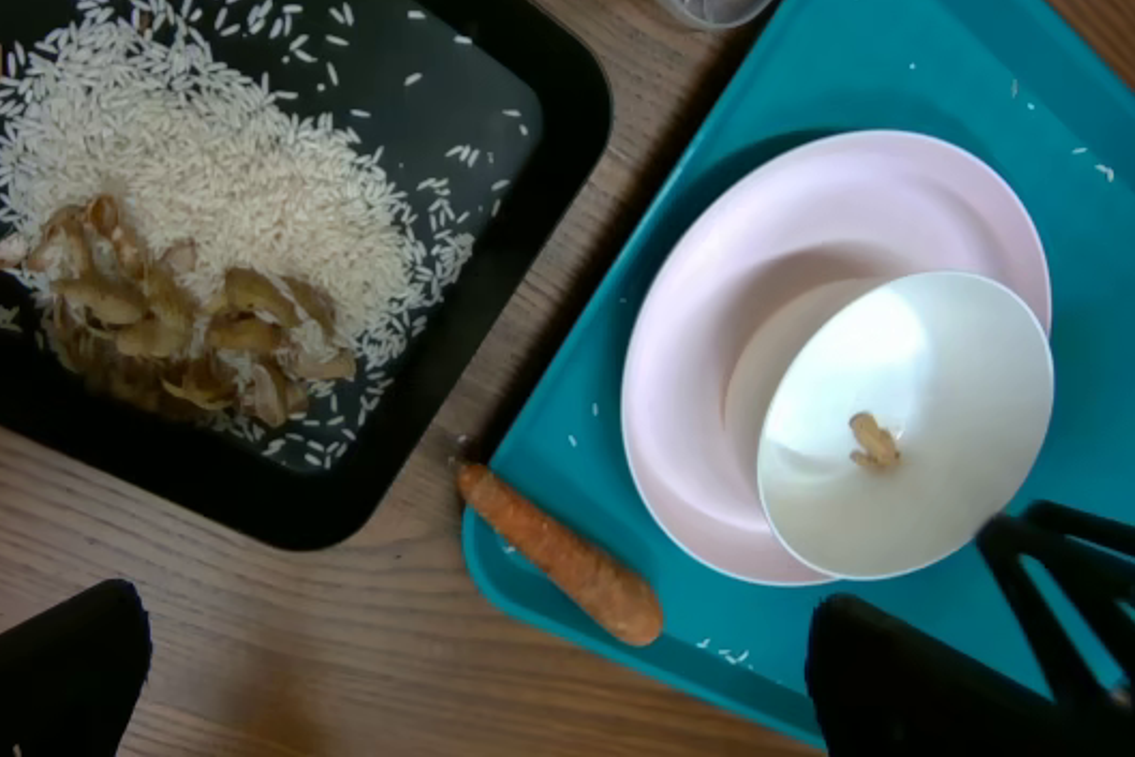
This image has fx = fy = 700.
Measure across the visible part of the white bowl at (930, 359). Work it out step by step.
Physical size ≈ 12.1 cm
Edge pixels: (785, 544), (1025, 304)
Size in pixels = √((1025 - 785)² + (544 - 304)²) = 339 px
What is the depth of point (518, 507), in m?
0.26
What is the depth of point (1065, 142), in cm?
28.5
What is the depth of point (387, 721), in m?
0.31
